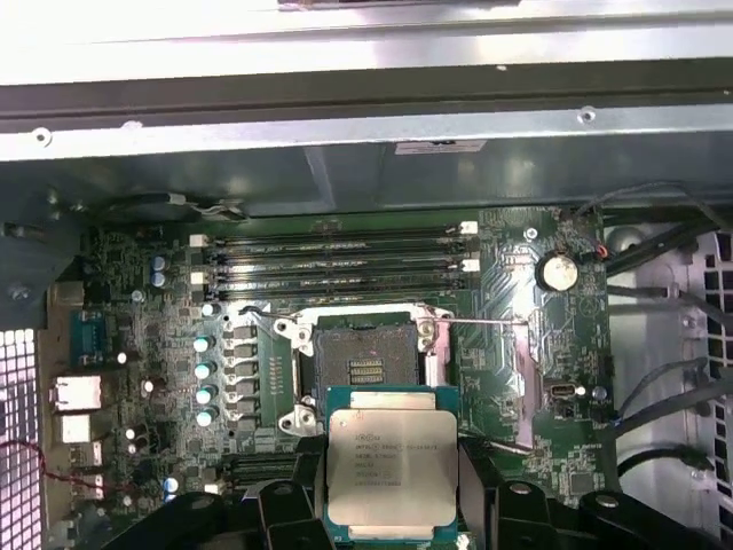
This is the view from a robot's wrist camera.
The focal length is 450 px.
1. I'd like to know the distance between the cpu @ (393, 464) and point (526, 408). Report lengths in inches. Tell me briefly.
That's roughly 5.8 in.
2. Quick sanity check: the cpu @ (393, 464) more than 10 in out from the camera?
No
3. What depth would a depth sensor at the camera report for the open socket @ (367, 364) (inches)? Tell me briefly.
Around 10.2 in.
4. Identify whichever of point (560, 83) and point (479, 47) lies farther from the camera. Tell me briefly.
I'd go with point (479, 47).
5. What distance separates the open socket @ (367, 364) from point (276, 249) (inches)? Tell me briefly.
Close to 3.3 in.
